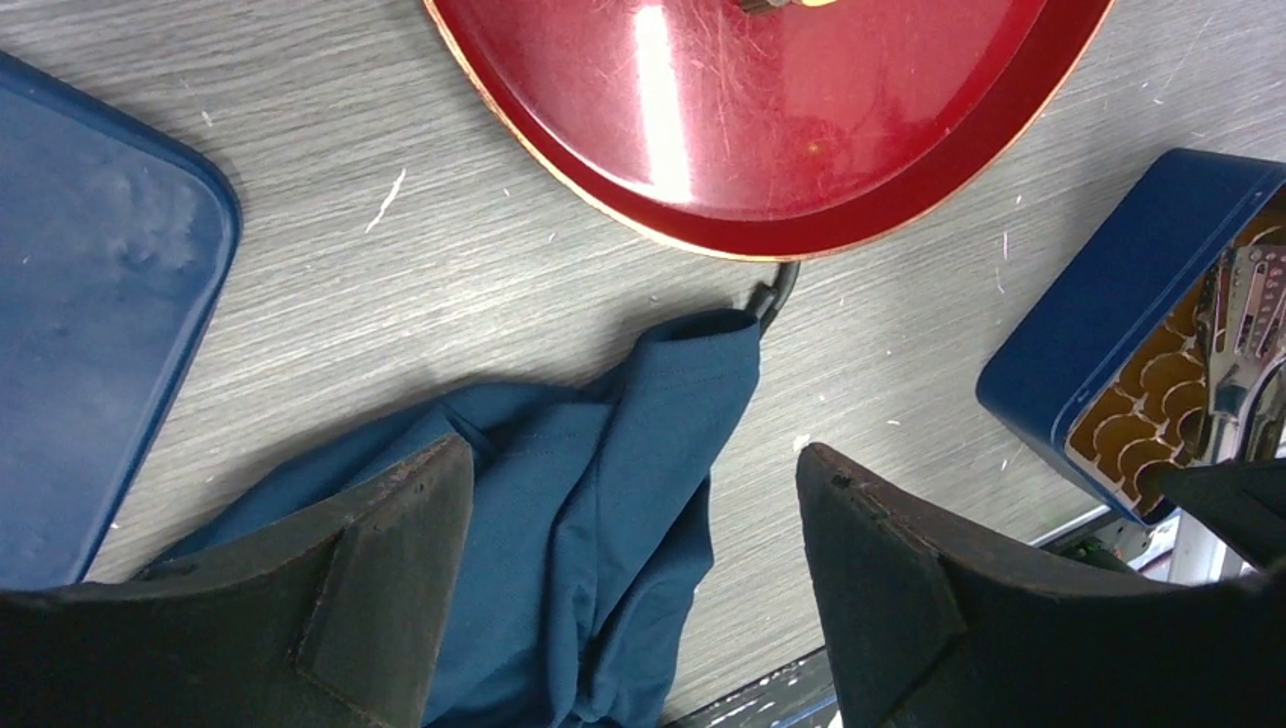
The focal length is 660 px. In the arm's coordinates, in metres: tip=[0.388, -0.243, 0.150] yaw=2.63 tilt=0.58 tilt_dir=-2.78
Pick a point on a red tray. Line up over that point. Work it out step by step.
Red tray: at (769, 132)
Going straight down, the gripper lands at: (507, 283)
Offset right in the image: about 0.111 m
Offset up in the image: about 0.053 m
Image right, in the arm's axes = (cos(yaw), sin(yaw)) = (cos(2.63), sin(2.63)) = (-0.872, 0.490)
Image up, in the arm's axes = (-sin(yaw), cos(yaw)) = (-0.490, -0.872)
Move = offset right * image right + offset up * image up = 0.111 * (-0.872, 0.490) + 0.053 * (-0.490, -0.872) = (-0.123, 0.008) m
Target = tip + move = (0.388, -0.243) + (-0.123, 0.008) = (0.265, -0.235) m
Distance to move = sqrt((-0.123)^2 + 0.008^2) = 0.123 m
Lined up to begin with (within 0.02 m)? 0.123 >= 0.02, so no
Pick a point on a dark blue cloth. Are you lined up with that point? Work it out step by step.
Dark blue cloth: at (587, 561)
Going straight down, the gripper lands at: (507, 283)
Offset right in the image: about 0.020 m
Offset up in the image: about -0.128 m
Image right, in the arm's axes = (cos(yaw), sin(yaw)) = (cos(2.63), sin(2.63)) = (-0.872, 0.490)
Image up, in the arm's axes = (-sin(yaw), cos(yaw)) = (-0.490, -0.872)
Move = offset right * image right + offset up * image up = 0.020 * (-0.872, 0.490) + (-0.128) * (-0.490, -0.872) = (0.045, 0.121) m
Target = tip + move = (0.388, -0.243) + (0.045, 0.121) = (0.433, -0.122) m
Distance to move = sqrt(0.045^2 + 0.121^2) = 0.129 m
Lined up (within 0.02 m)? 0.129 >= 0.02, so no
